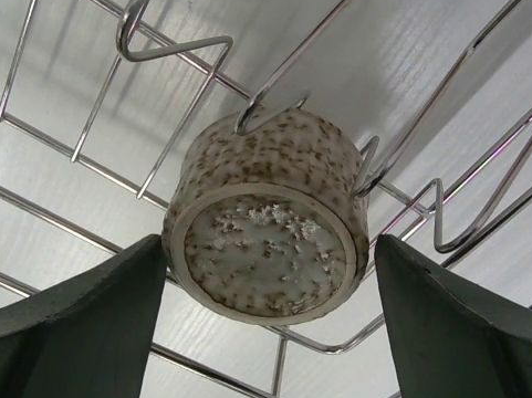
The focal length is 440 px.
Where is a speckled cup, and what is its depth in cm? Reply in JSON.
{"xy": [267, 242], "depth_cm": 13.5}
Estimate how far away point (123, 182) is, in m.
0.203
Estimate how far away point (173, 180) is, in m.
0.202
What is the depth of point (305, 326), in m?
0.251
